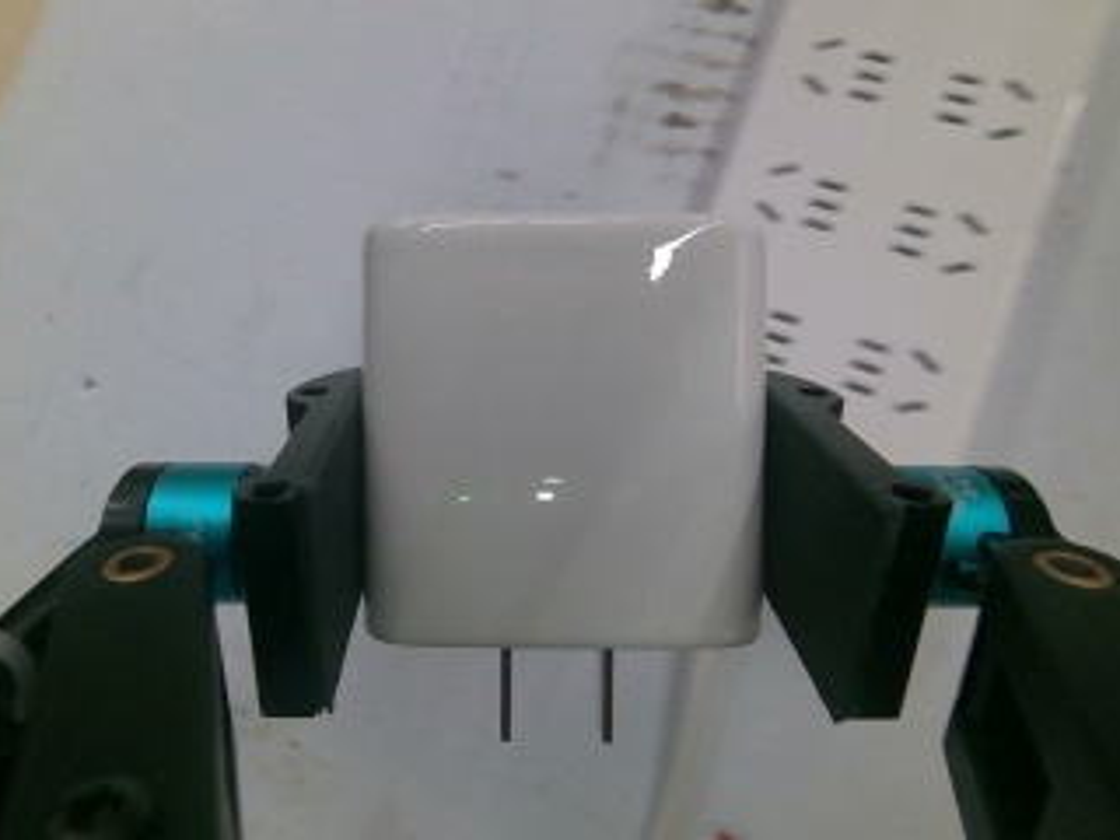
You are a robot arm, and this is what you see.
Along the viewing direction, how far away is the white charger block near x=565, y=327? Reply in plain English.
Relative to the camera, the white charger block near x=565, y=327 sits at a depth of 91 millimeters.
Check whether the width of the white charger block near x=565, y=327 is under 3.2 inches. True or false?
True.
